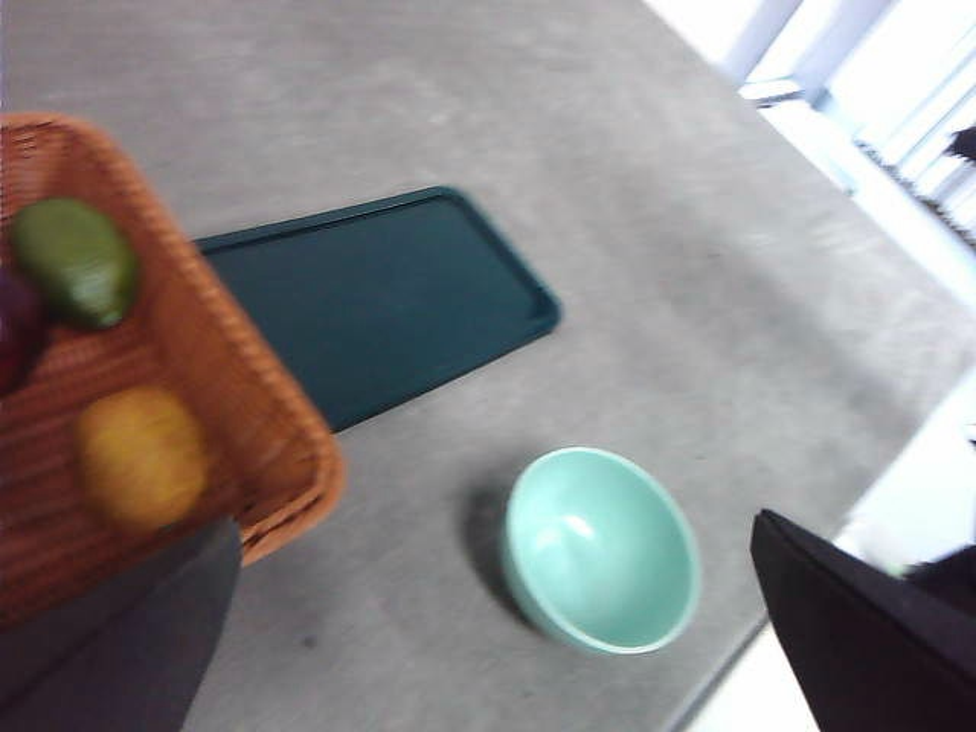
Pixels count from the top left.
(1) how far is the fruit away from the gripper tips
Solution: Roughly 26.0 cm
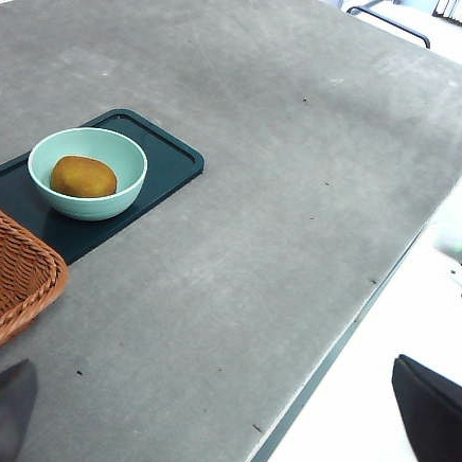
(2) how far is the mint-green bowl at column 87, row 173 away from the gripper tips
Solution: Roughly 42.7 cm
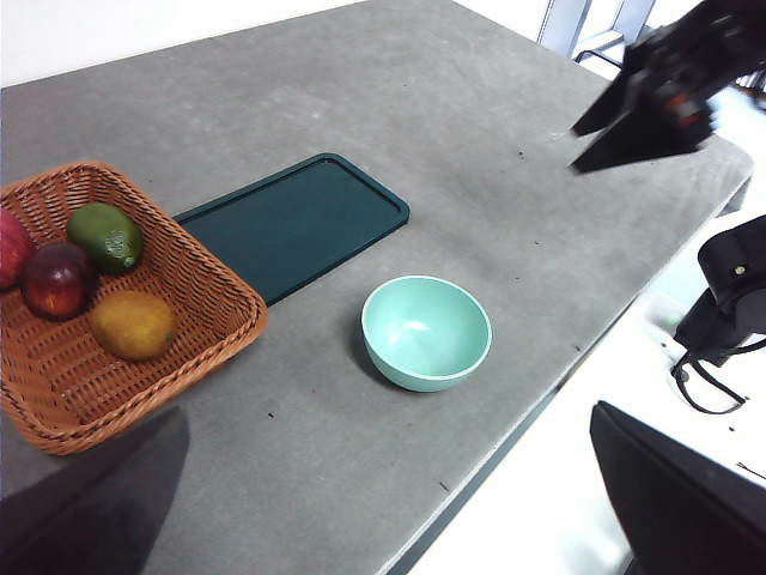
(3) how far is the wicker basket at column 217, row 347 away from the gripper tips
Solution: Roughly 34.1 cm
